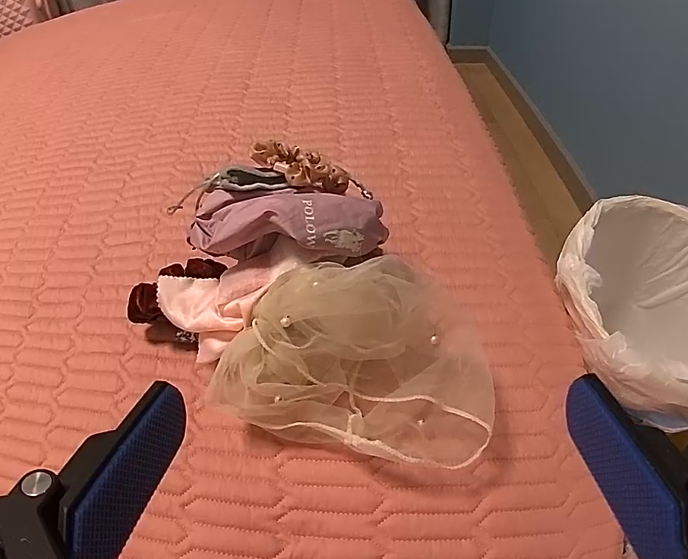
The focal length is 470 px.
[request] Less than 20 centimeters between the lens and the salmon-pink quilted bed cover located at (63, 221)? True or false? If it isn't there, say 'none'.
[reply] false
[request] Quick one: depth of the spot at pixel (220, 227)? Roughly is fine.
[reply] 30 centimeters
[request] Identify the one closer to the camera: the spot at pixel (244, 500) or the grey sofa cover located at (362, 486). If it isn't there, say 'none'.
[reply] none
